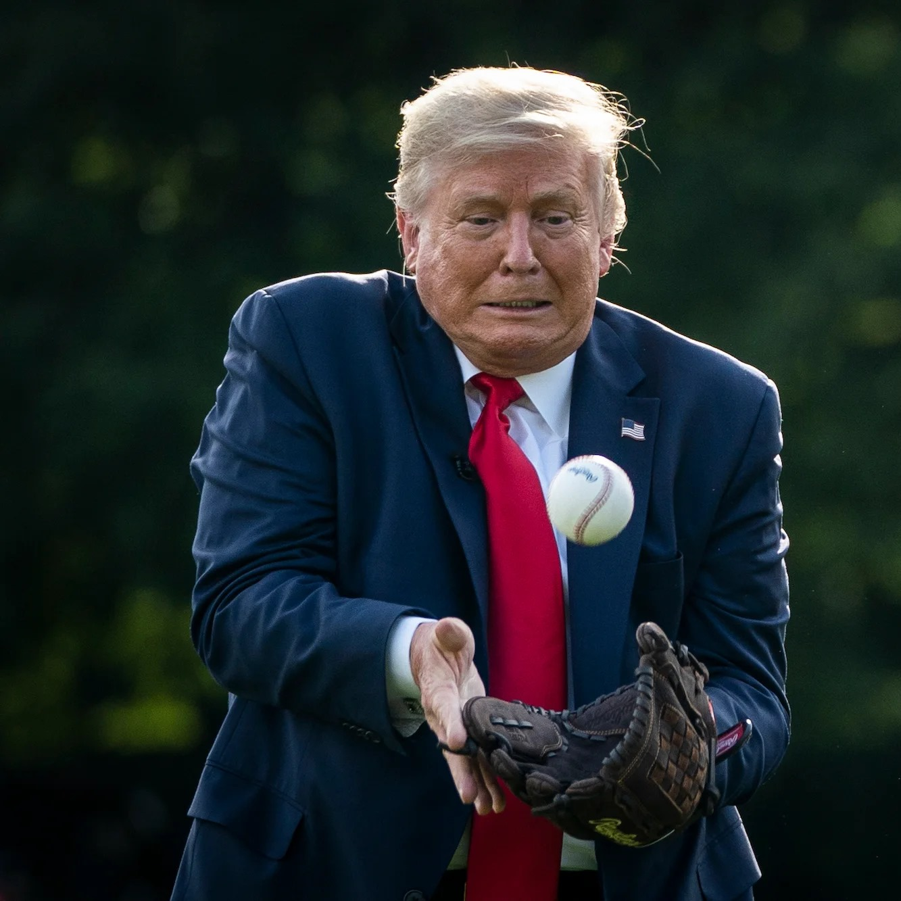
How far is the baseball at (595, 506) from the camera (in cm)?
638.7
